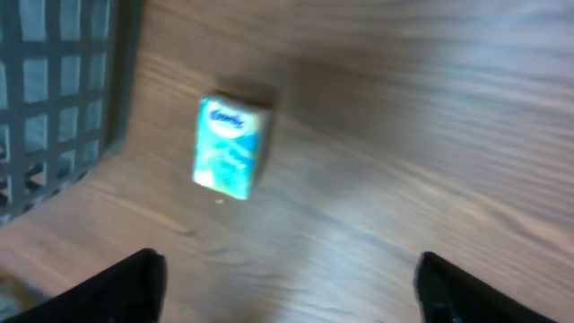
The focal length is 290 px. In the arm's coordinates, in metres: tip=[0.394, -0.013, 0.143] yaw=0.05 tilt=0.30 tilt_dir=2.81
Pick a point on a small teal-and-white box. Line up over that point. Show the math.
Small teal-and-white box: pixel (231, 147)
Spot straight below the gripper: (339, 143)
Gap right in the picture ≈ -0.079 m
Gap up in the picture ≈ -0.003 m
Picture right, in the arm's axes = (cos(yaw), sin(yaw)) = (cos(0.05), sin(0.05)) = (0.999, 0.050)
Picture up, in the arm's axes = (-sin(yaw), cos(yaw)) = (-0.050, 0.999)
Move = gap right · picture right + gap up · picture up = -0.079 · (0.999, 0.050) + (-0.003) · (-0.050, 0.999) = (-0.079, -0.007) m
New position = tip + move = (0.394, -0.013) + (-0.079, -0.007) = (0.315, -0.020) m
Distance to move = √((-0.079)² + (-0.007)²) = 0.079 m
Lined up already (within 0.02 m)? 0.079 ≥ 0.02, so no
